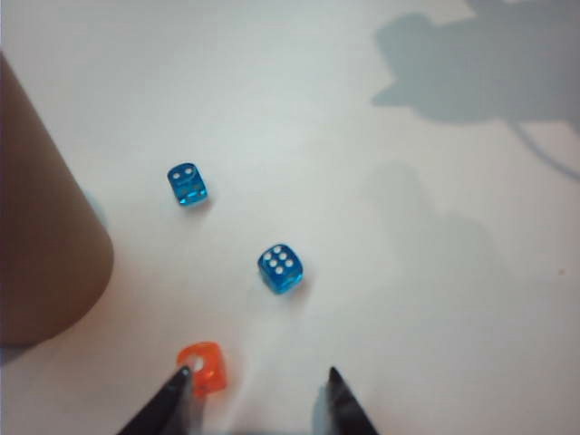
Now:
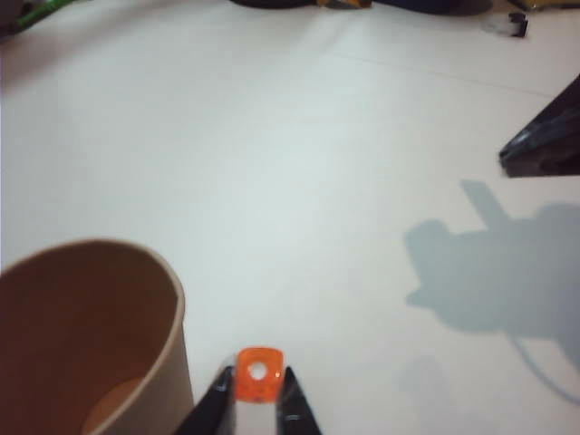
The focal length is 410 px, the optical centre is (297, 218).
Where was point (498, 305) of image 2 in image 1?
[490, 93]
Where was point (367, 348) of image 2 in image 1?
[325, 155]
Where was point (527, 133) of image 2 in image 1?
moved
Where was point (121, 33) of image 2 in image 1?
out of view
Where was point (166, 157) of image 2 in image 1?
out of view
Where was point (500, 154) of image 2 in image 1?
moved
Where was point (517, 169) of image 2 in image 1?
moved
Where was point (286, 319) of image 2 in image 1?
[224, 136]
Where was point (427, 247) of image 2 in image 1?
[400, 43]
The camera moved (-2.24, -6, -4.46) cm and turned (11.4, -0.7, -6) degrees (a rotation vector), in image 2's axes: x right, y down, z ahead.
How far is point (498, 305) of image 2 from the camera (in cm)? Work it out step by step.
Match in image 1: (490, 93)
Lens distortion: small
With the camera's turn undone = (490, 93) rotated by (-11.4, 0.7, 6) degrees = (497, 198)
Shift in y = 198 - 305 = -107 px
Pixels from centre = 198 - 218 = -20 px
Depth = (focal length * move down - pixels from centre * move ahead) / shift = (410 * (-6) - (-20) * (-4.46)) / (-107) = (-2460 - 89.2) / (-107) = -2549.2 / (-107) = 23.8 cm
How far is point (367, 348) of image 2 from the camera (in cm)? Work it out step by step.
Match in image 1: (325, 155)
Lens distortion: small
With the camera's turn undone = (325, 155) rotated by (-11.4, 0.7, 6) degrees = (332, 240)
Shift in y = 240 - 348 = -108 px
Pixels from centre = 240 - 218 = 22 px
Depth = (focal length * move down - pixels from centre * move ahead) / shift = (410 * (-6) - 22 * (-4.46)) / (-108) = (-2460 - (-98.12)) / (-108) = -2361.88 / (-108) = 21.9 cm
